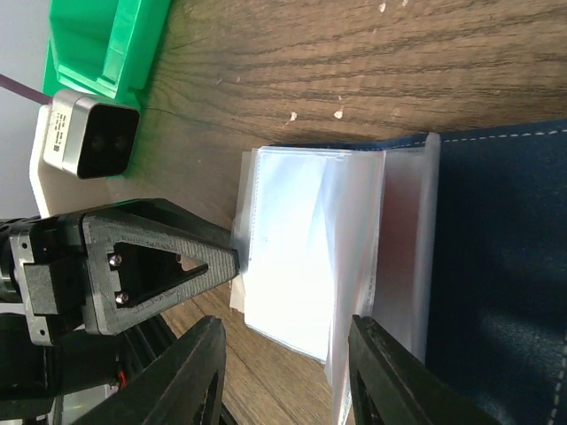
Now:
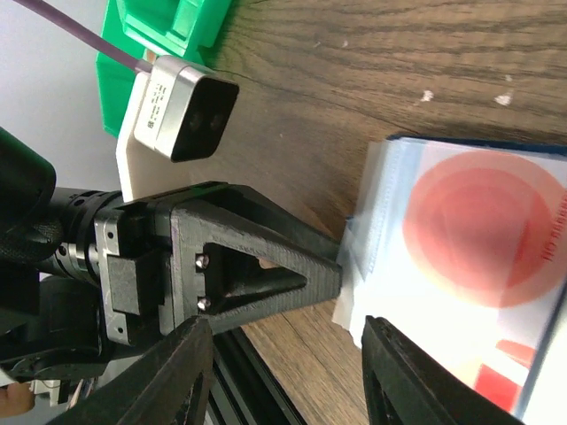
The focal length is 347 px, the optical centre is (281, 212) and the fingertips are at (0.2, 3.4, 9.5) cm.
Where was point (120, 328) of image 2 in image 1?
[42, 331]
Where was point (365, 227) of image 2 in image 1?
[245, 221]
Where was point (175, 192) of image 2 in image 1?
[92, 208]
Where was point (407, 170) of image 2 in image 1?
[267, 171]
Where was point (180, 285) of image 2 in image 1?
[97, 284]
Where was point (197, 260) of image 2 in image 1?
[110, 260]
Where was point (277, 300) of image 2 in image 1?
[186, 287]
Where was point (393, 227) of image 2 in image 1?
[264, 217]
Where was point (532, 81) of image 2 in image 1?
[353, 99]
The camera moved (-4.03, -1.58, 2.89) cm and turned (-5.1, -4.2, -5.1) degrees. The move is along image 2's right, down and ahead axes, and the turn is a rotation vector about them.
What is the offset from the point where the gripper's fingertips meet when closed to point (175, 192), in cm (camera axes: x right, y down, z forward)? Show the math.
Same point in image 1: (92, 208)
Lens distortion: small
Corrected for the turn = (92, 208) rotated by (5.1, 4.2, 5.1) degrees = (125, 162)
Shift in x = 125 - 175 = -50 px
Pixels from centre = 125 - 281 = -156 px
Depth = (focal length * move right - pixels from centre * move ahead) / shift = (347 * (-4.03) - (-156) * 2.89) / (-50) = (-1398.41 - (-450.84)) / (-50) = -947.57 / (-50) = 19.0 cm
Right of the camera = (x - centre x) * depth / focal length = (175 - 281) * 19.0 / 347 = -5.8 cm
Down from the camera = (y - centre y) * depth / focal length = (192 - 212) * 19.0 / 347 = -1.1 cm
Offset = (right, down, depth) - fingertips = (-5.8, -1.1, 19.0) - (0.2, 3.4, 9.5) = (-6.0, -4.5, 9.5) cm
Would the fingertips close on that exact spot? no
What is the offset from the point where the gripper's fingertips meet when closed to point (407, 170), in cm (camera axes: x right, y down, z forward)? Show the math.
Same point in image 1: (267, 171)
Lens distortion: small
Corrected for the turn = (267, 171) rotated by (5.1, 4.2, 5.1) degrees = (298, 139)
Shift in x = 298 - 407 = -109 px
Pixels from centre = 298 - 281 = 17 px
Depth = (focal length * move right - pixels from centre * move ahead) / shift = (347 * (-4.03) - 17 * 2.89) / (-109) = (-1398.41 - 49.13) / (-109) = -1447.54 / (-109) = 13.3 cm
Right of the camera = (x - centre x) * depth / focal length = (407 - 281) * 13.3 / 347 = 4.8 cm
Down from the camera = (y - centre y) * depth / focal length = (170 - 212) * 13.3 / 347 = -1.6 cm
Offset = (right, down, depth) - fingertips = (4.8, -1.6, 13.3) - (0.2, 3.4, 9.5) = (4.6, -5.0, 3.8) cm
Would the fingertips close on that exact spot? no
